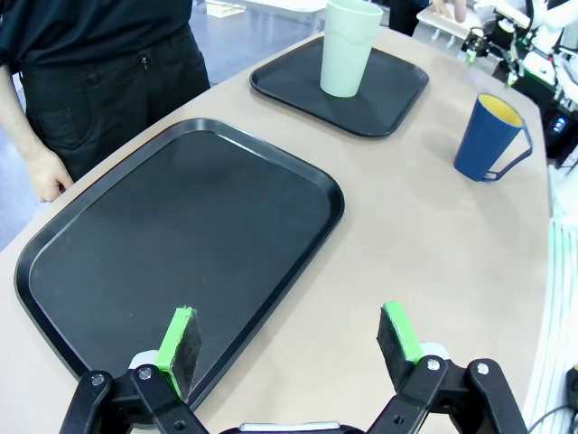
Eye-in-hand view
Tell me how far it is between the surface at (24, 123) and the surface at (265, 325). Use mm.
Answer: 530 mm
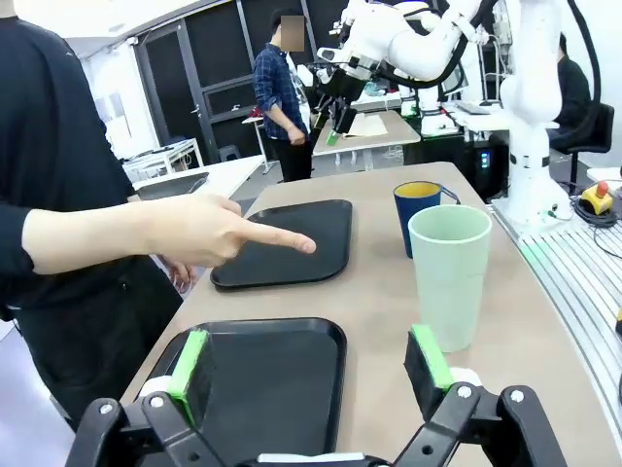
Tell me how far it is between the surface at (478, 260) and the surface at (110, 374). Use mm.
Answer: 603 mm
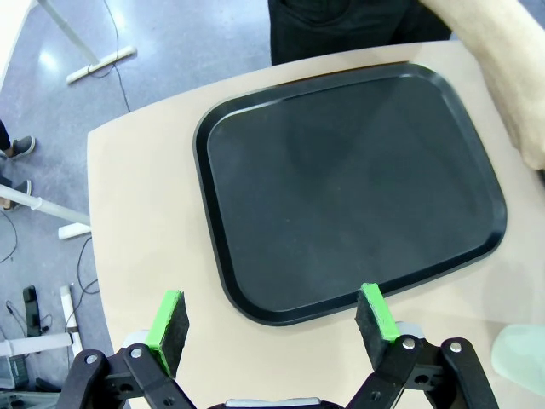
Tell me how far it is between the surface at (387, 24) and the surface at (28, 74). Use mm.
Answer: 2497 mm
